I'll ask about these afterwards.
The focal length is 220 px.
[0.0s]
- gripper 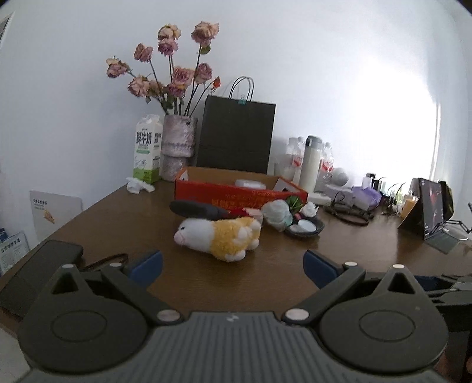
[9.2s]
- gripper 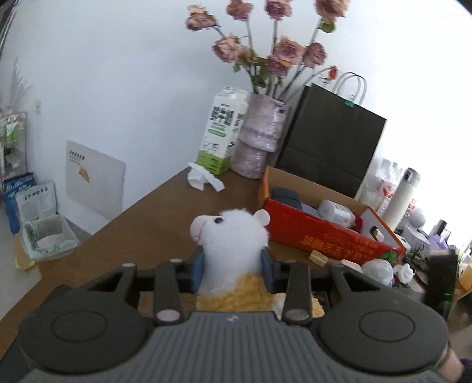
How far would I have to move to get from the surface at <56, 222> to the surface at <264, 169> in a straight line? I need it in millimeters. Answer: about 1244 millimeters
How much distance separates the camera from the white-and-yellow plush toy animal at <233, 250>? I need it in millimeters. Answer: about 125 millimeters
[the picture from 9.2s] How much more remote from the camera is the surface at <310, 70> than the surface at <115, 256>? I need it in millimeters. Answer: about 331 millimeters
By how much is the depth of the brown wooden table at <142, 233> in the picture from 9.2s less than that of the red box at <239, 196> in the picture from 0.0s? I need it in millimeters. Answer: 220 millimeters
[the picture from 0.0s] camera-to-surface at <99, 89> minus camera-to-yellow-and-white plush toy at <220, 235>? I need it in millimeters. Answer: about 447 millimeters
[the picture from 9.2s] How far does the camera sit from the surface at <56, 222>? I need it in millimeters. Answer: about 1014 millimeters
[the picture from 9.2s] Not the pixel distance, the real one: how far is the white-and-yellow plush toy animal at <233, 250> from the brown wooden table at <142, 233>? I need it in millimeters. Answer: about 212 millimeters
